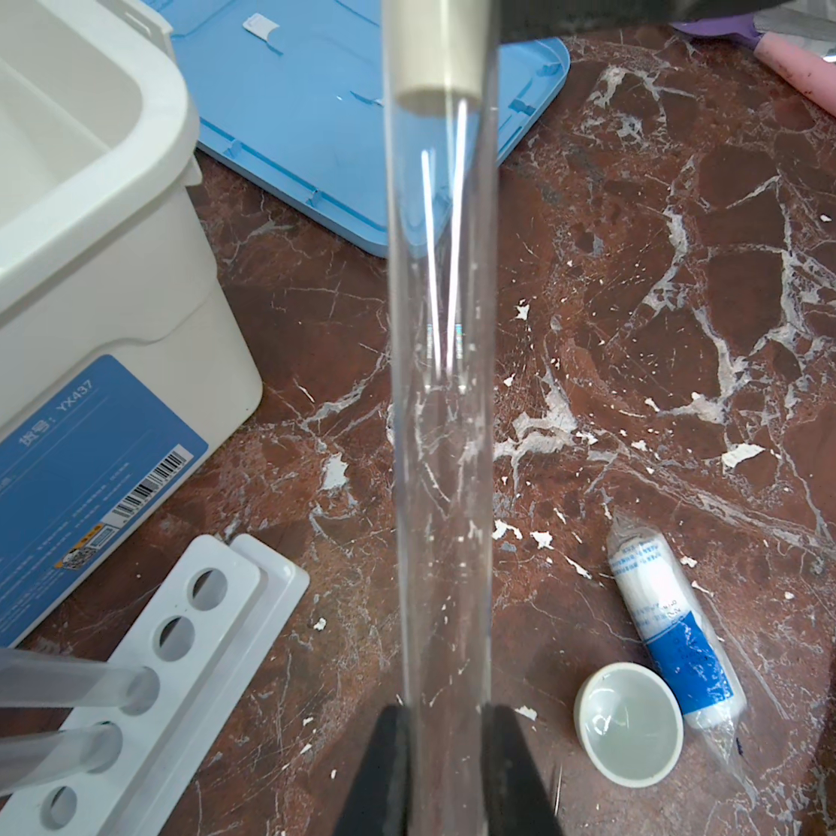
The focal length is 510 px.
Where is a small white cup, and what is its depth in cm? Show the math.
Location: (629, 715)
Opposite edges: (586, 750), (675, 698)
Apparent size = sqrt((675 - 586)^2 + (750 - 698)^2) = 103 px
True size: about 4.5 cm
Depth = focal length * true size / apparent size = 510 * 4.5 / 103 = 22.3 cm
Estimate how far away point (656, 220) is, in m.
0.369
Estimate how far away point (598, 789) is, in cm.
24.3
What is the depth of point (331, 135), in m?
0.376
